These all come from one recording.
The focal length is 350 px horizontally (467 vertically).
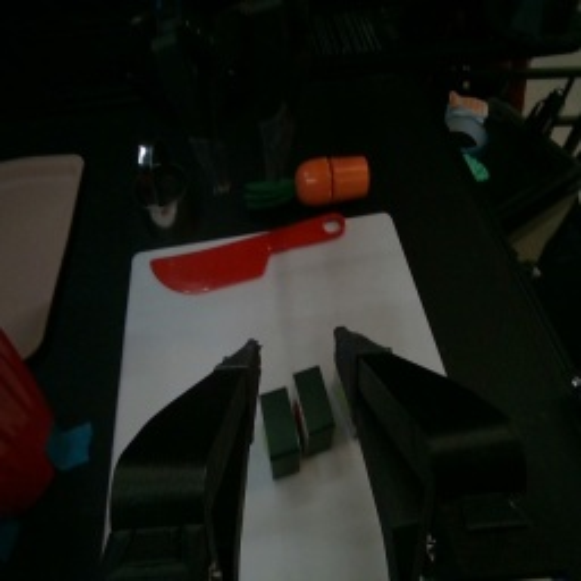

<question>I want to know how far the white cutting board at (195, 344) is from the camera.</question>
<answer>29.3 centimetres</answer>
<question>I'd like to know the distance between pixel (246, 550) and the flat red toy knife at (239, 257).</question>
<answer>18.5 centimetres</answer>
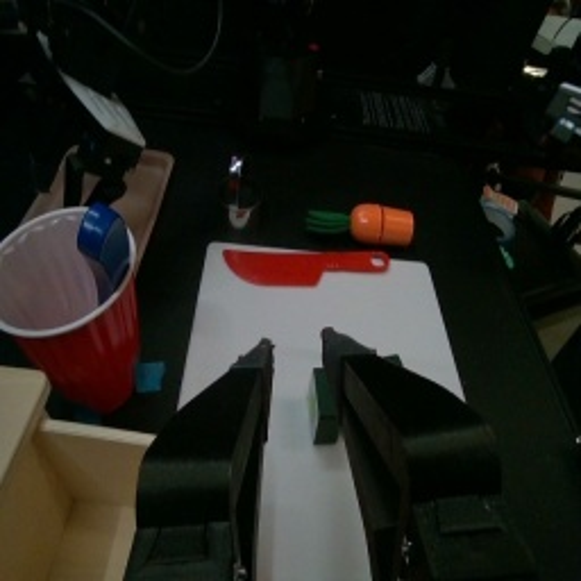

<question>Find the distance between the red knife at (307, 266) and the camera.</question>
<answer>39.1 centimetres</answer>
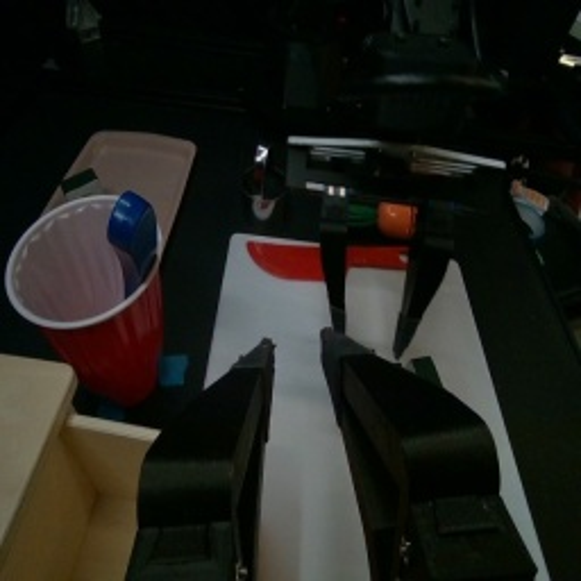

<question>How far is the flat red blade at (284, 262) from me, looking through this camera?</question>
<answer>37.4 centimetres</answer>
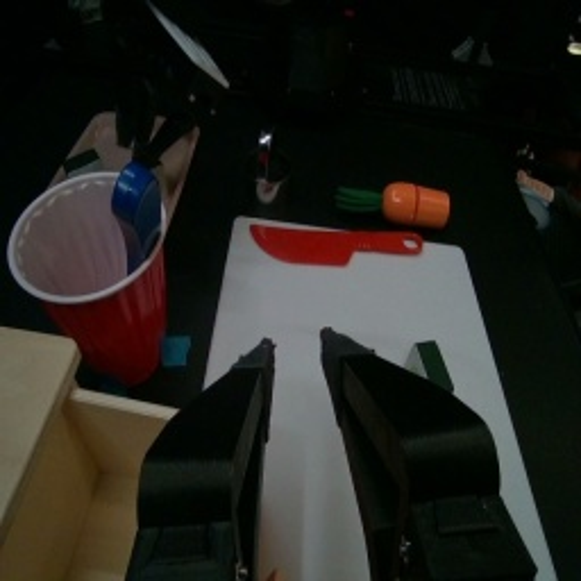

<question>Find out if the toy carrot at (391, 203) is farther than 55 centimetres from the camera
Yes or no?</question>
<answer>No</answer>
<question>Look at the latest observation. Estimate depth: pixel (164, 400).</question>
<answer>27.9 centimetres</answer>
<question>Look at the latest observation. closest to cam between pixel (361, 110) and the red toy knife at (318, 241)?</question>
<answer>The red toy knife at (318, 241)</answer>
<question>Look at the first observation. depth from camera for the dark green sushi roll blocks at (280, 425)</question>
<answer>22.3 centimetres</answer>
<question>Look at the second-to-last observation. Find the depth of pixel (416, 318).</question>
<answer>26.7 centimetres</answer>
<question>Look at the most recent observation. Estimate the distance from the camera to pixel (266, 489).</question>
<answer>25.0 centimetres</answer>
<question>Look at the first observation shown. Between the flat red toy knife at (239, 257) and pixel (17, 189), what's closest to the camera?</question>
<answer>The flat red toy knife at (239, 257)</answer>
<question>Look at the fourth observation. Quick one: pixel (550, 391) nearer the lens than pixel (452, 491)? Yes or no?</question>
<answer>No</answer>
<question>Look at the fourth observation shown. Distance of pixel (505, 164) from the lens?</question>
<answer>48.7 centimetres</answer>
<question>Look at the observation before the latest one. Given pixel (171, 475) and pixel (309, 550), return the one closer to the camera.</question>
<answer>Pixel (171, 475)</answer>
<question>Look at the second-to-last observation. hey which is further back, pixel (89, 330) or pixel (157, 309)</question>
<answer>Pixel (157, 309)</answer>
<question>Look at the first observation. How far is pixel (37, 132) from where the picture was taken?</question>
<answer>43.8 centimetres</answer>
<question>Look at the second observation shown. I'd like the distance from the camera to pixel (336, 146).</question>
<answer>53.8 centimetres</answer>
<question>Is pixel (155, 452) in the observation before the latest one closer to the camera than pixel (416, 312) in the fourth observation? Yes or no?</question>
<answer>Yes</answer>
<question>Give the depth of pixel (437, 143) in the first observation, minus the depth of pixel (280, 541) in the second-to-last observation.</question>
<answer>16.7 centimetres</answer>
